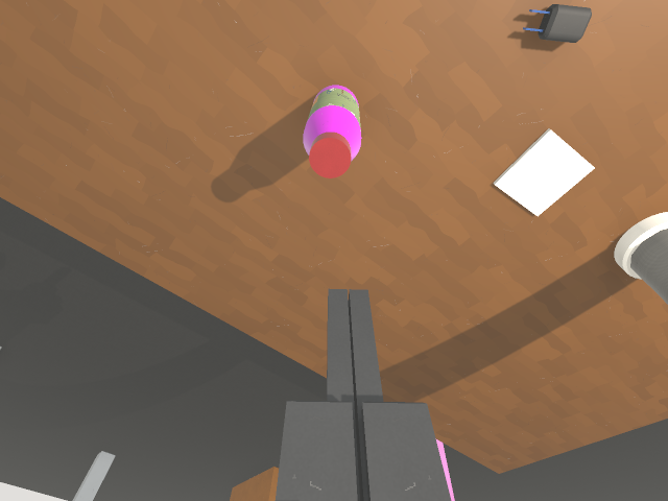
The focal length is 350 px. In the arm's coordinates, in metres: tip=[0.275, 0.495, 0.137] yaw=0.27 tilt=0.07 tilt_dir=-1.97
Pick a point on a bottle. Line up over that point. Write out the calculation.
Bottle: at (333, 132)
Going straight down, the gripper lands at: (348, 166)
Gap right in the picture ≈ -0.012 m
Gap up in the picture ≈ 0.020 m
Picture right, in the arm's axes = (cos(yaw), sin(yaw)) = (cos(0.27), sin(0.27)) = (0.964, 0.267)
Picture up, in the arm's axes = (-sin(yaw), cos(yaw)) = (-0.267, 0.964)
Move = gap right × picture right + gap up × picture up = -0.012 × (0.964, 0.267) + 0.020 × (-0.267, 0.964) = (-0.017, 0.016) m
New position = tip + move = (0.275, 0.495) + (-0.017, 0.016) = (0.258, 0.511) m
Length of the move = √((-0.017)² + 0.016²) = 0.023 m
Lined up before moving (within 0.02 m)? 0.023 ≥ 0.02, so no
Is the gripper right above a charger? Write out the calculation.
Charger: at (563, 23)
Going straight down, the gripper lands at: (348, 166)
Gap right in the picture ≈ 0.171 m
Gap up in the picture ≈ 0.088 m
Picture right, in the arm's axes = (cos(yaw), sin(yaw)) = (cos(0.27), sin(0.27)) = (0.964, 0.267)
Picture up, in the arm's axes = (-sin(yaw), cos(yaw)) = (-0.267, 0.964)
Move = gap right × picture right + gap up × picture up = 0.171 × (0.964, 0.267) + 0.088 × (-0.267, 0.964) = (0.141, 0.130) m
New position = tip + move = (0.275, 0.495) + (0.141, 0.130) = (0.416, 0.625) m
Length of the move = √(0.141² + 0.130²) = 0.192 m
Lined up (within 0.02 m)? 0.192 ≥ 0.02, so no
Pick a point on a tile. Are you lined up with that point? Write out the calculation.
Tile: at (544, 173)
Going straight down, the gripper lands at: (348, 166)
Gap right in the picture ≈ 0.215 m
Gap up in the picture ≈ -0.048 m
Picture right, in the arm's axes = (cos(yaw), sin(yaw)) = (cos(0.27), sin(0.27)) = (0.964, 0.267)
Picture up, in the arm's axes = (-sin(yaw), cos(yaw)) = (-0.267, 0.964)
Move = gap right × picture right + gap up × picture up = 0.215 × (0.964, 0.267) + (-0.048) × (-0.267, 0.964) = (0.220, 0.011) m
New position = tip + move = (0.275, 0.495) + (0.220, 0.011) = (0.495, 0.506) m
Length of the move = √(0.220² + 0.011²) = 0.220 m
Lined up (within 0.02 m)? 0.220 ≥ 0.02, so no
